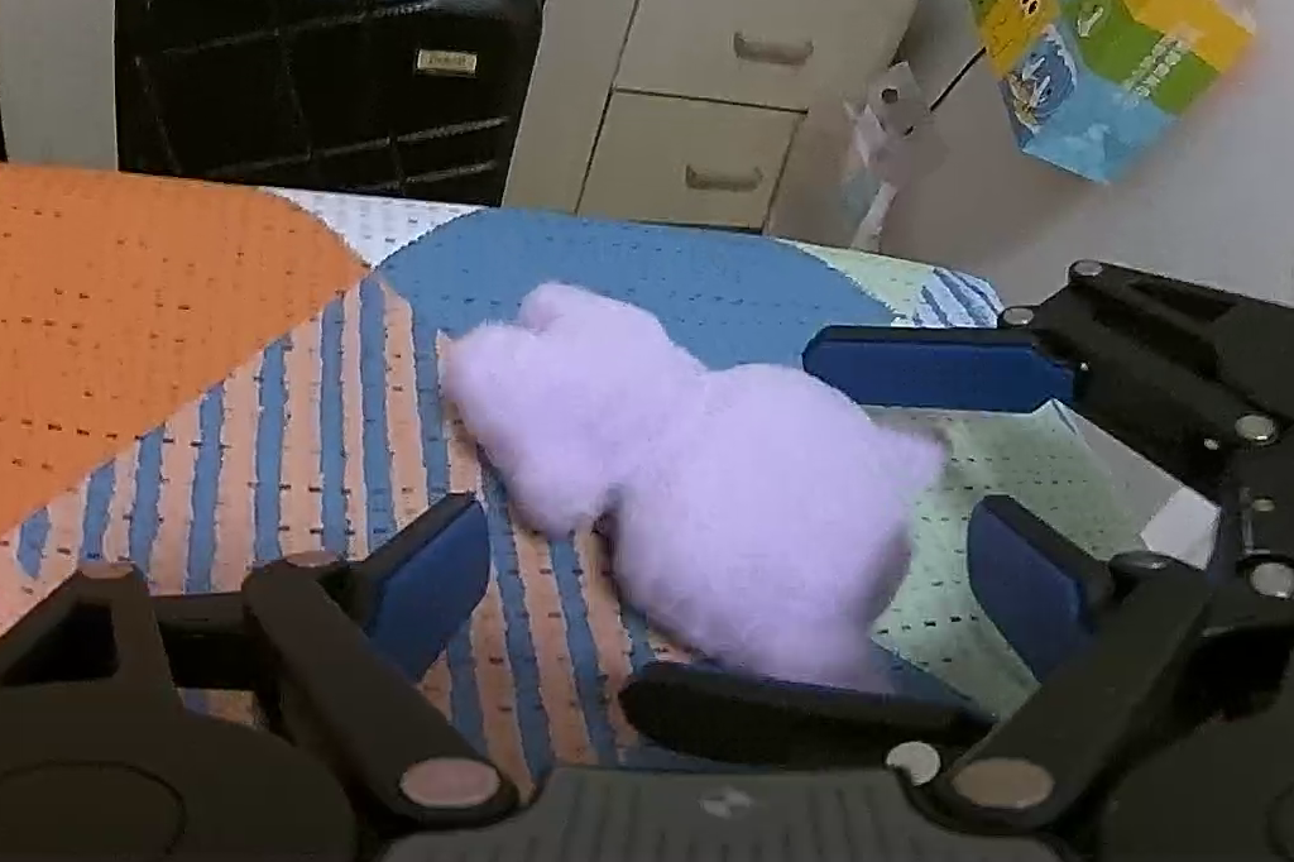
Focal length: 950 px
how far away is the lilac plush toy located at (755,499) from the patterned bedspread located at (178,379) around 13.1 centimeters
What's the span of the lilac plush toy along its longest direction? around 10.0 centimeters
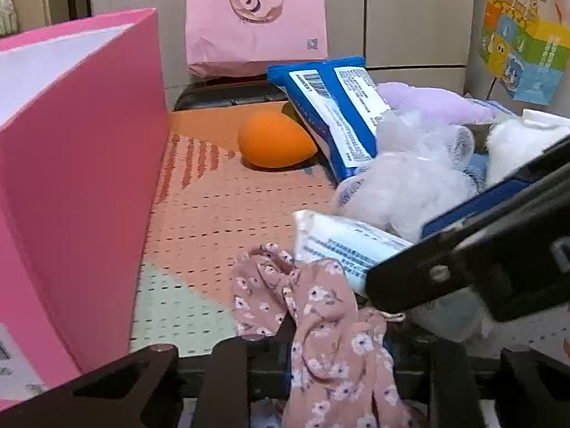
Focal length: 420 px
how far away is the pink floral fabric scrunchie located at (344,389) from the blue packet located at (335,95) around 22.7 centimeters
